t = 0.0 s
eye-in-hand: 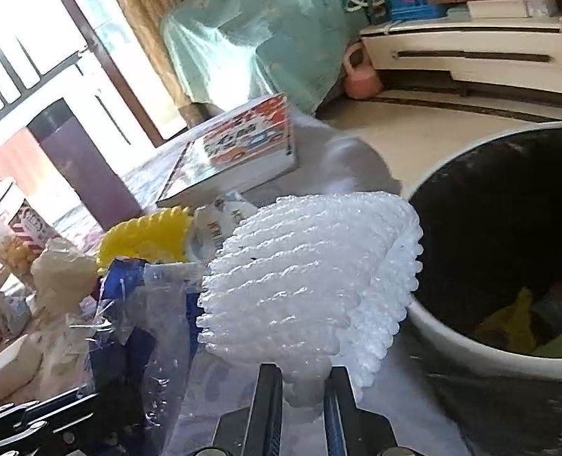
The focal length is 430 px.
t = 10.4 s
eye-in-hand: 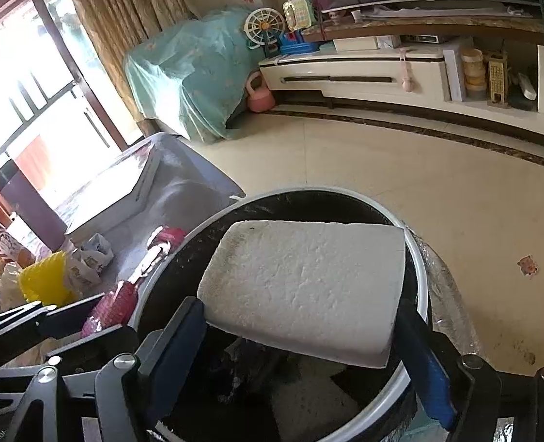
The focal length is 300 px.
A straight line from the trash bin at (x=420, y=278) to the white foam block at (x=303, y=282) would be 6.5 cm long.
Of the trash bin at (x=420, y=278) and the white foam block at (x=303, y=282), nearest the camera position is the white foam block.
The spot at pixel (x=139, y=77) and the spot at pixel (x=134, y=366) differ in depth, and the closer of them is the spot at pixel (x=134, y=366).
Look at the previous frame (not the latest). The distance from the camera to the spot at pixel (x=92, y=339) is 16.8 cm.
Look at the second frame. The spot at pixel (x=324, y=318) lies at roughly 9.9 cm from the camera.
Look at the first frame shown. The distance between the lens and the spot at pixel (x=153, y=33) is 219.9 cm.
